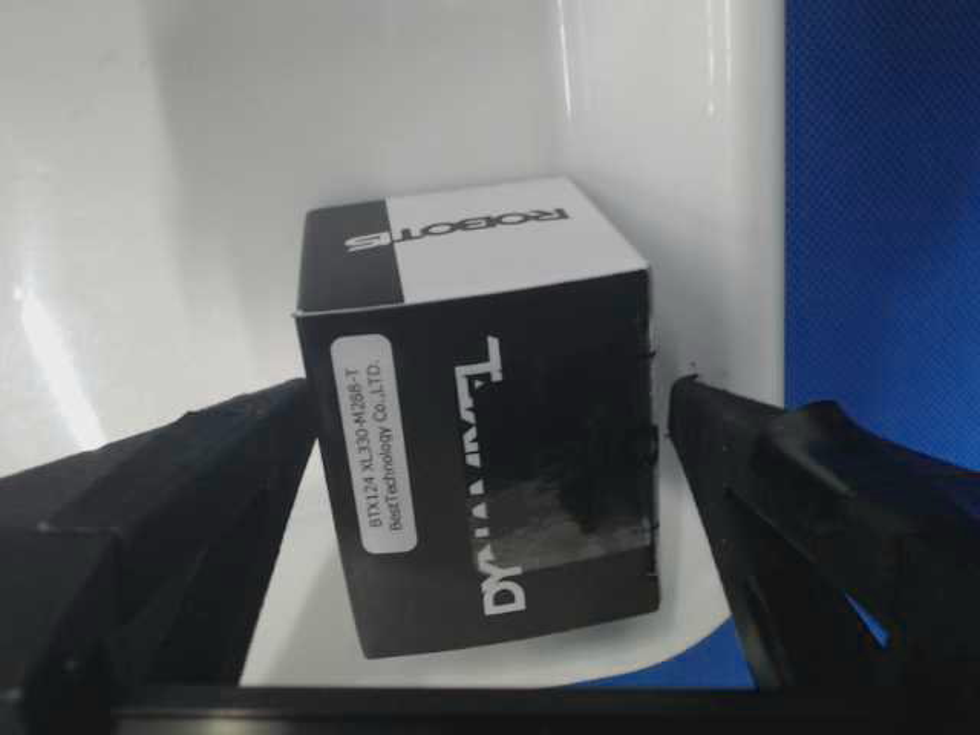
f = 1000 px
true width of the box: 0.045 m.
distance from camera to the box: 0.135 m.
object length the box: 0.076 m.
